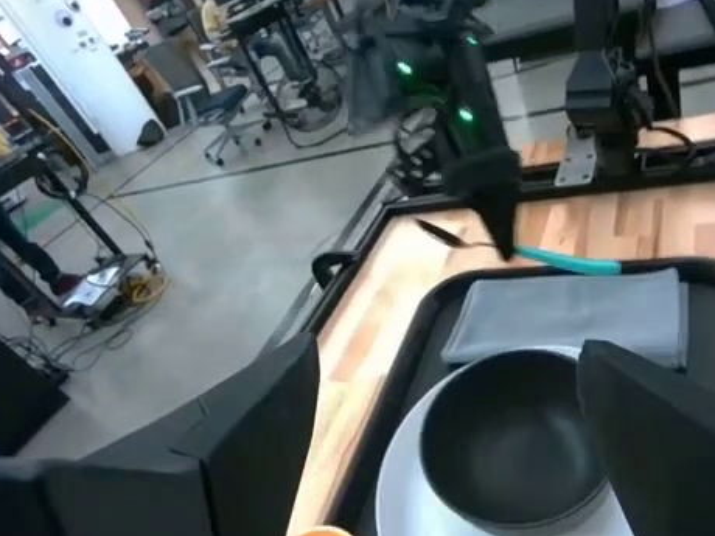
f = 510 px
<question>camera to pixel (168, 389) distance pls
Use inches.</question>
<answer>Around 91.3 in</answer>
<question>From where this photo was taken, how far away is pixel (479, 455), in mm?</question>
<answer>Around 415 mm</answer>
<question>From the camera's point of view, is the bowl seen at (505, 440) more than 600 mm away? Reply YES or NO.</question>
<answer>NO</answer>
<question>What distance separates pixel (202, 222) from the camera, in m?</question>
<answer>Around 3.661 m</answer>
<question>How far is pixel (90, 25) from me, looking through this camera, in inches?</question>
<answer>Around 195.0 in</answer>
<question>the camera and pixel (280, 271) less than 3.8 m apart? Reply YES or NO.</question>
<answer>YES</answer>
